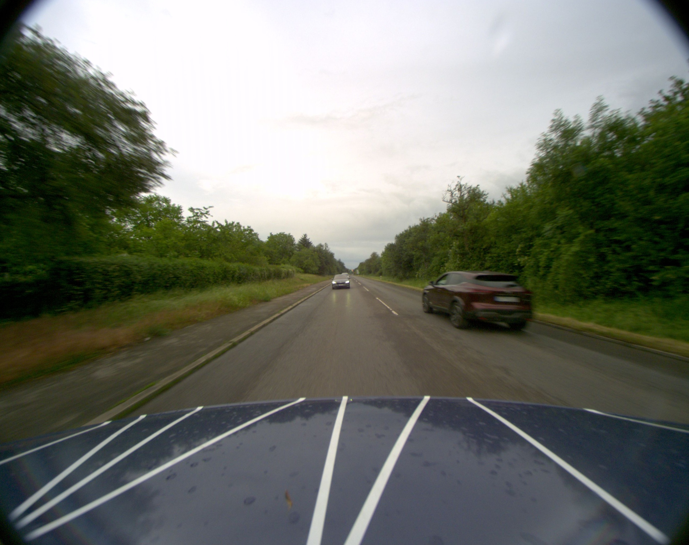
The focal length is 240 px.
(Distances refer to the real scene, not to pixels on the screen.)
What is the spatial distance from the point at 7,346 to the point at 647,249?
17.3 metres

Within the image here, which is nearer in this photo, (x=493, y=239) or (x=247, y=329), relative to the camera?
(x=247, y=329)

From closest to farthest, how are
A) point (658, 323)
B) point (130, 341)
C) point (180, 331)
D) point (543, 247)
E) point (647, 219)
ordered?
point (130, 341)
point (180, 331)
point (658, 323)
point (647, 219)
point (543, 247)

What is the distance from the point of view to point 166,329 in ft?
21.1

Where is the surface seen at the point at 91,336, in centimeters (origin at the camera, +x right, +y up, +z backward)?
(-603, -144, -574)

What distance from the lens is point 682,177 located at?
765 cm

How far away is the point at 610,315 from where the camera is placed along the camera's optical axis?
310 inches

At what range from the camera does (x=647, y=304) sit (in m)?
8.18

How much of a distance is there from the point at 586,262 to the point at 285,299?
47.5 ft

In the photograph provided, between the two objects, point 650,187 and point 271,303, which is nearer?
point 650,187

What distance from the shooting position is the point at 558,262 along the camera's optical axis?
1020 cm

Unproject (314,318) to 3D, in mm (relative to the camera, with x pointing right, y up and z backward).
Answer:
(-1195, -1632, -9117)

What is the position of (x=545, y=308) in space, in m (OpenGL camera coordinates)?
(3.66, -0.60, -4.43)

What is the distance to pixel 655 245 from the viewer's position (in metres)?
8.43

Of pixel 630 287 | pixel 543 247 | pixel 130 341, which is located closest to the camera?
pixel 130 341

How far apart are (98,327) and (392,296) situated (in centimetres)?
1388

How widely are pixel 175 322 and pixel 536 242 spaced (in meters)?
15.5

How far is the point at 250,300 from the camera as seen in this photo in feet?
40.5

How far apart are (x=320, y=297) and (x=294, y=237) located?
2587 inches

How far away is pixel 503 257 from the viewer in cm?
1690

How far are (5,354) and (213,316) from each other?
4.33m

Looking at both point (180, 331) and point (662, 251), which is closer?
point (180, 331)

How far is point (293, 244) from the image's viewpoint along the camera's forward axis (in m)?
78.9
